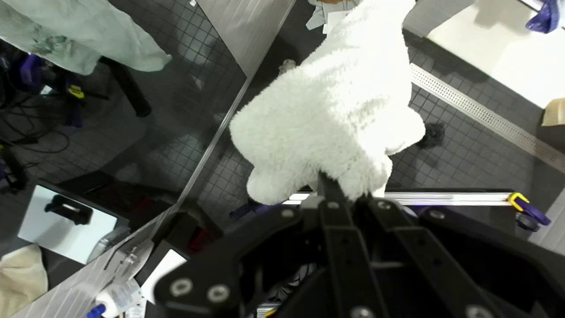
Input: which one closer to camera, the towel at 318,115 or the spot at 25,131?
A. the spot at 25,131
B. the towel at 318,115
Output: B.
Input: What's the distance from my viewpoint to the spot at 184,267?
A. 4.3 cm
B. 9.1 cm
Output: B.
Input: Which sits in front relative to the camera, the spot at 157,188 or the spot at 343,201?
A. the spot at 157,188
B. the spot at 343,201
Output: B.
Input: Checking: how far is the spot at 93,239 from my camera right now?
A. 33.6 cm
B. 111.1 cm
C. 74.6 cm
D. 50.1 cm
Output: B.
Input: How far is the spot at 244,54 from where the picture was taken?
A. 112.0 cm
B. 78.7 cm
Output: A.
Input: Compute the depth of the spot at 106,145 in camera coordinates.
A. 154.7 cm
B. 288.5 cm
Output: A.
